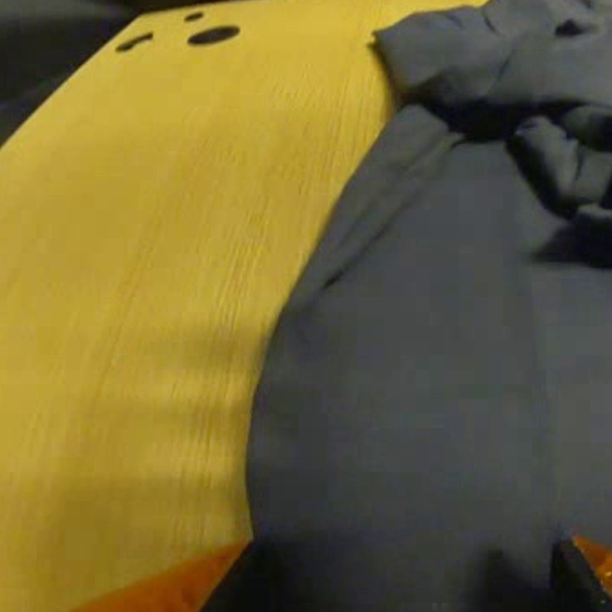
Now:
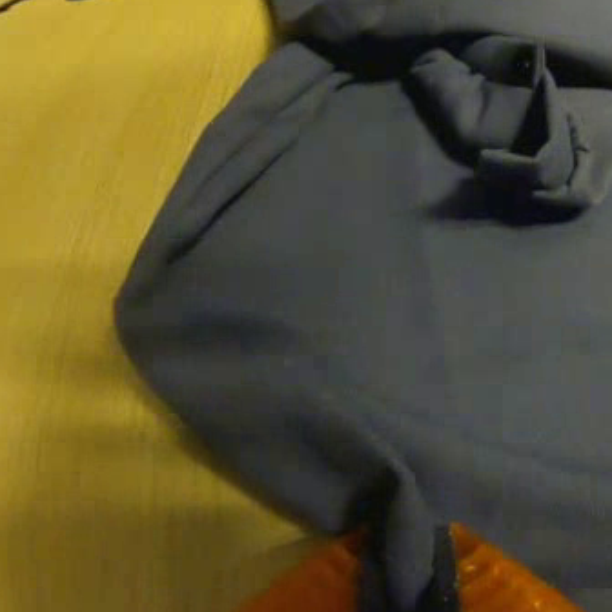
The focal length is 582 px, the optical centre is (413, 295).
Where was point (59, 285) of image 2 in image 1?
[216, 317]
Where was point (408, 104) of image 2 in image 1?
[513, 162]
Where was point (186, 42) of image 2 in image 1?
[312, 95]
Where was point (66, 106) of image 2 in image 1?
[206, 149]
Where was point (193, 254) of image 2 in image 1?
[338, 288]
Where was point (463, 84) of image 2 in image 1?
[561, 148]
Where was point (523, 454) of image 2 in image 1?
out of view
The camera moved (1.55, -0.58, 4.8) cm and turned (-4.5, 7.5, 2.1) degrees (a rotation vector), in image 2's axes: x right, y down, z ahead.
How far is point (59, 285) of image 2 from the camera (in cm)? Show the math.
Same point in image 1: (216, 317)
Lens distortion: too large to triangulate
Depth ≈ 19.6 cm
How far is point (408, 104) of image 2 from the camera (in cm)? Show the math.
Same point in image 1: (513, 162)
Lens distortion: too large to triangulate
Depth ≈ 26.3 cm
